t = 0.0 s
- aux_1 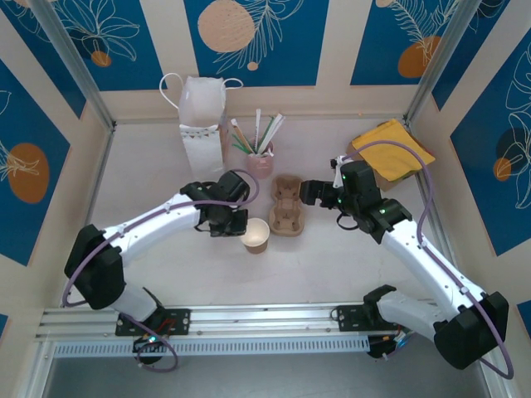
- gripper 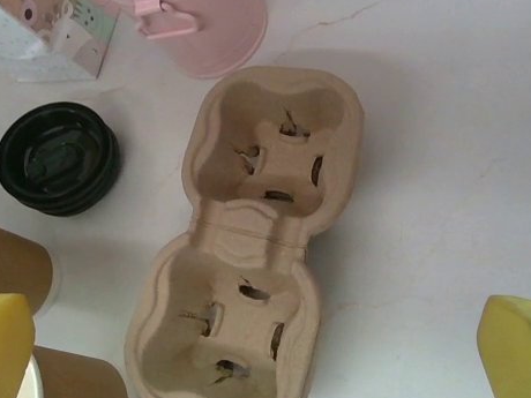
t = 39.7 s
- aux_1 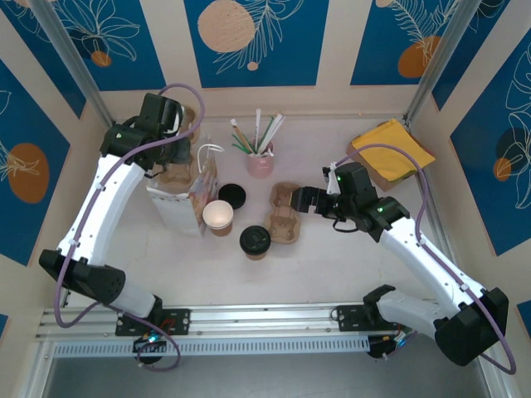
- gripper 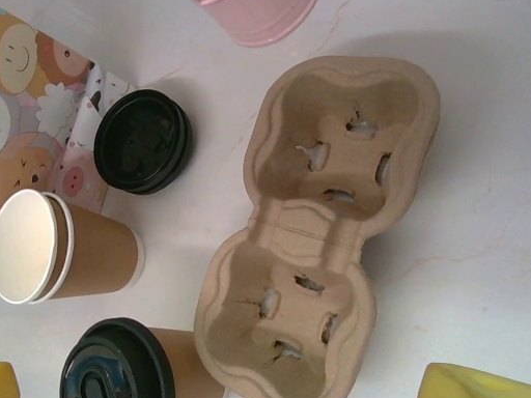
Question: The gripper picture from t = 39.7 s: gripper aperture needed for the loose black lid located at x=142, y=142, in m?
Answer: Best guess: 0.090 metres.

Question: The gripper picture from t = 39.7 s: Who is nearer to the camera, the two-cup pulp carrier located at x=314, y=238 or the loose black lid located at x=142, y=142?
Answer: the two-cup pulp carrier

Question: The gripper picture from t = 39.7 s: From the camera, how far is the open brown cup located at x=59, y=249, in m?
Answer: The depth is 0.287 metres.

